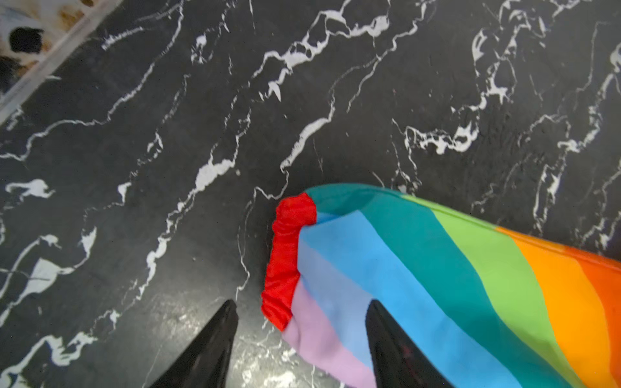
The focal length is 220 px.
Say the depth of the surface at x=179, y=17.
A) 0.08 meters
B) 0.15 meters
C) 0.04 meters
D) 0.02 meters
B
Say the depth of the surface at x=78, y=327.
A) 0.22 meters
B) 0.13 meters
B
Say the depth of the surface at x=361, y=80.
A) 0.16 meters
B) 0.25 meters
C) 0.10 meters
A
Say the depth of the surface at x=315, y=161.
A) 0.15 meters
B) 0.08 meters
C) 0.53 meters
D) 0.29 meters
A
